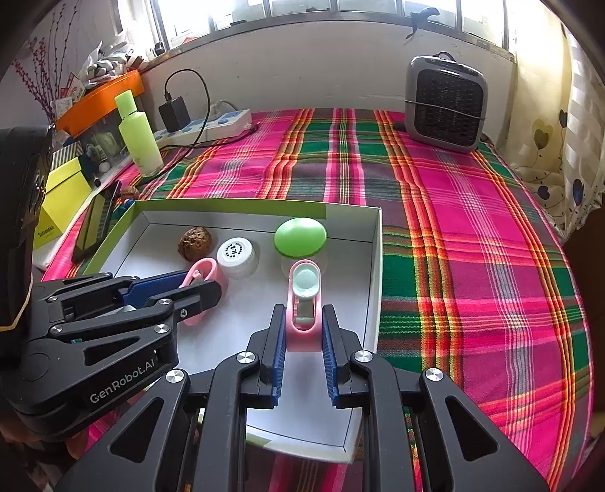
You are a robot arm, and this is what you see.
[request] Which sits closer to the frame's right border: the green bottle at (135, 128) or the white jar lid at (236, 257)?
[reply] The white jar lid.
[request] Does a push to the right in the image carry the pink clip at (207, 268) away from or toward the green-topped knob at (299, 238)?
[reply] Toward.
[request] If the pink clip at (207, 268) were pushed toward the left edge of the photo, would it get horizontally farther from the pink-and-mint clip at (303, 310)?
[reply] Yes.
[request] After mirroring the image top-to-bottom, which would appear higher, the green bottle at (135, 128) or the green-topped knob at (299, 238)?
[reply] The green-topped knob.
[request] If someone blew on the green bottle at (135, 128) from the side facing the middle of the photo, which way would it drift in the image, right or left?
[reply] Left.
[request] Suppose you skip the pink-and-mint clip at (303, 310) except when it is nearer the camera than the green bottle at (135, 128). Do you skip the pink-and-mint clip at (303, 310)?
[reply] No.
